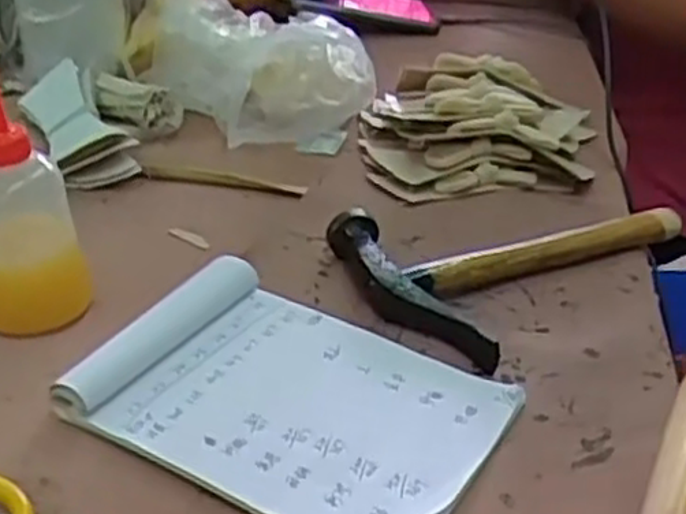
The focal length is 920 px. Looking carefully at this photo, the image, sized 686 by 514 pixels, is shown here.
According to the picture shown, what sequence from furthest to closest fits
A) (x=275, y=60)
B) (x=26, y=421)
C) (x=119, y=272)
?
(x=275, y=60) > (x=119, y=272) > (x=26, y=421)

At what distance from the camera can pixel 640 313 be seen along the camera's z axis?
1.851 ft

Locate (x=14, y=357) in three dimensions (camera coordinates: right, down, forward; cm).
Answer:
(-18.4, 5.6, 53.2)

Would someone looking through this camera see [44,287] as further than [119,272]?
No

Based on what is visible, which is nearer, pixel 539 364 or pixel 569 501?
pixel 569 501

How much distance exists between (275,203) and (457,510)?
322 millimetres

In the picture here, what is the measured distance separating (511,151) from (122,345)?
0.338m

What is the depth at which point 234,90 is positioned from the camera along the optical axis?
2.419ft

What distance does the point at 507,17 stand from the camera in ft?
3.521

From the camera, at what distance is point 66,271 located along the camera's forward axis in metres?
0.547

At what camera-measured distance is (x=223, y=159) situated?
71.1 centimetres

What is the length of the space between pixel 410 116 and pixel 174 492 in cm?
37.9

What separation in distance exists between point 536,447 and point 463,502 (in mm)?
57

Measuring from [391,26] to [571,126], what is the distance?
32.4cm

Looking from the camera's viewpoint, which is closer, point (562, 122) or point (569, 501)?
point (569, 501)

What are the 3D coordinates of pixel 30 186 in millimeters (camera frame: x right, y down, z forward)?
(-169, -38, 517)

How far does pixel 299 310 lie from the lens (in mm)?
550

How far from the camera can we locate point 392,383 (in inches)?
19.58

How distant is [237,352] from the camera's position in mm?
518

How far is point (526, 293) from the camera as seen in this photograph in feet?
1.895

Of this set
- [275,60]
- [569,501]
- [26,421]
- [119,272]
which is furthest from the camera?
[275,60]

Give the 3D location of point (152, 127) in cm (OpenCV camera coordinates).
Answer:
(-15.0, -10.2, 74.5)

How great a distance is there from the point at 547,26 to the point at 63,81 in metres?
0.537
